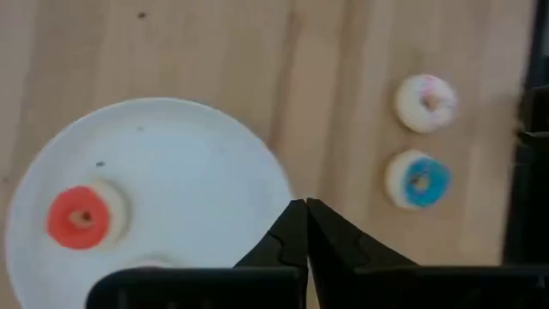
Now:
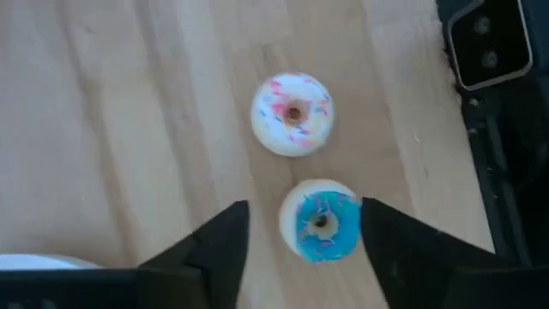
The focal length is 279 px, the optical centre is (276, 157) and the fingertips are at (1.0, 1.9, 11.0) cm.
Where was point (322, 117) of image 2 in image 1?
[447, 112]
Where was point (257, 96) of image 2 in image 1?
[411, 82]
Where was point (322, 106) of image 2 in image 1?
[450, 106]
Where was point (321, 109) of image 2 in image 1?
[448, 107]
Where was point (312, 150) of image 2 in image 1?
[430, 131]
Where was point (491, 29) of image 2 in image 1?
out of view
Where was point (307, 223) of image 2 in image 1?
[411, 177]
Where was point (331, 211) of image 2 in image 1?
[428, 175]
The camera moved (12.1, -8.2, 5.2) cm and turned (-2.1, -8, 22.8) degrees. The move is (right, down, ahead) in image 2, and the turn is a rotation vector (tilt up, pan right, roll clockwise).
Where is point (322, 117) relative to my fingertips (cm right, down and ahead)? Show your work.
Same point in image 1: (447, 112)
Lens distortion: small
With the camera's turn undone = (447, 112) rotated by (2.1, 8, -22.8) degrees = (469, 19)
Shift in x = 469 − 322 = 147 px
Pixels from centre = 469 − 276 = 193 px
Depth = (focal length × move right − pixels from centre × move ahead) / shift = (279 × 12.1 − 193 × 5.2) / 147 = (3375.9 − 1003.6) / 147 = 2372.3 / 147 = 16.1 cm
Right of the camera = (x − centre x) × depth / focal length = (322 − 276) × 16.1 / 279 = 2.7 cm
Down from the camera = (y − centre y) × depth / focal length = (117 − 157) × 16.1 / 279 = -2.3 cm
From the fingertips = (right, down, depth) − fingertips = (2.7, -2.3, 16.1) − (1.0, 1.9, 11.0) = (1.7, -4.2, 5.1) cm
Would the fingertips close on that exact spot? no
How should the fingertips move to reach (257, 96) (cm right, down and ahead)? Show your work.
Same point in image 1: (411, 82)
Lens distortion: small
With the camera's turn undone = (411, 82) rotated by (2.1, 8, -22.8) degrees = (417, 6)
Shift in x = 417 − 257 = 160 px
Pixels from centre = 417 − 276 = 141 px
Depth = (focal length × move right − pixels from centre × move ahead) / shift = (279 × 12.1 − 141 × 5.2) / 160 = (3375.9 − 733.2) / 160 = 2642.7 / 160 = 16.5 cm
Right of the camera = (x − centre x) × depth / focal length = (257 − 276) × 16.5 / 279 = -1.1 cm
Down from the camera = (y − centre y) × depth / focal length = (96 − 157) × 16.5 / 279 = -3.6 cm
From the fingertips = (right, down, depth) − fingertips = (-1.1, -3.6, 16.5) − (1.0, 1.9, 11.0) = (-2.1, -5.5, 5.5) cm
Would the fingertips close on that exact spot? no
